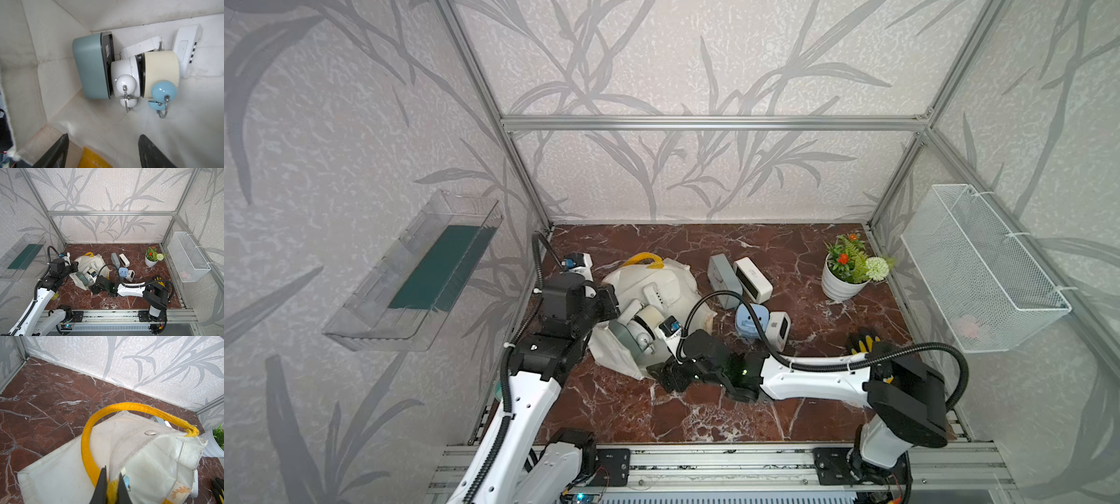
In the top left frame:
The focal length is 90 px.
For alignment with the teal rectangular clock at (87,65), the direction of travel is left.
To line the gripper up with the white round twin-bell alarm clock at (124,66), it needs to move 3.9 centimetres right.
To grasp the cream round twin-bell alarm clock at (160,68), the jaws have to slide right.
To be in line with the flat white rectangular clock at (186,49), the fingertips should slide 15.3 centimetres right.
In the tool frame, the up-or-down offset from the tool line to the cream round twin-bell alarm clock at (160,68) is 4.3 centimetres up.
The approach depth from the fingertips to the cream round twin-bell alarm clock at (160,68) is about 8.0 centimetres.
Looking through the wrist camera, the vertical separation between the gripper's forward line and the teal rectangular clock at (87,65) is 5.0 centimetres up.
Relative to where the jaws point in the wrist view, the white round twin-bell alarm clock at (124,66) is 3.7 centimetres up.
